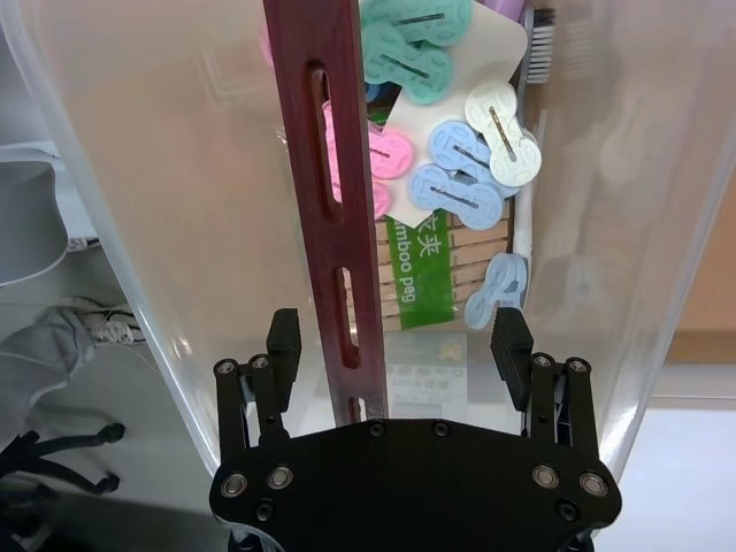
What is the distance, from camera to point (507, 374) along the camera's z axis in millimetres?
161

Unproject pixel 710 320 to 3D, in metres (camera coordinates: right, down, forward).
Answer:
(0.230, 0.029, 0.298)

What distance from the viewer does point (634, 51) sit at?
21.5 cm

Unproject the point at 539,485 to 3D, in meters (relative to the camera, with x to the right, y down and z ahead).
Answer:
(0.041, 0.049, 0.106)

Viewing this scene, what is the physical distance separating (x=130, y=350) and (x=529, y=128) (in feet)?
4.150

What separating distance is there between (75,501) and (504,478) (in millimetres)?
2221

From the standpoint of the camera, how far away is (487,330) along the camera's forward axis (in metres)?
0.303

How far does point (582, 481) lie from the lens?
0.108 m

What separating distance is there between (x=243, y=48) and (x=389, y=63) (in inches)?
3.54

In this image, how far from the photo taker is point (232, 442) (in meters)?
0.130

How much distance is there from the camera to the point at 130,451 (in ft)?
4.961

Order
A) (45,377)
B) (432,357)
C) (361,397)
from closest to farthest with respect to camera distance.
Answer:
(361,397)
(432,357)
(45,377)

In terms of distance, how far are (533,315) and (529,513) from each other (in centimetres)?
23.9

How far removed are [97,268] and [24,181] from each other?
0.811 metres

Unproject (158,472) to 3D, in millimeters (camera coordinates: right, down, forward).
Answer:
(-717, 673, 1547)

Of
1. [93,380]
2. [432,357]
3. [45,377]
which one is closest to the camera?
[432,357]

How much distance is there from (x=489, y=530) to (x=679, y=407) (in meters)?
0.277

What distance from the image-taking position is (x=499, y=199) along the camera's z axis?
0.735 ft

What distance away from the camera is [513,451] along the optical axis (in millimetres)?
115

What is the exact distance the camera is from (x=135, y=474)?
5.191 feet

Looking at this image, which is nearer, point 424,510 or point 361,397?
point 424,510

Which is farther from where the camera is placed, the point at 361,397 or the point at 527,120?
the point at 527,120
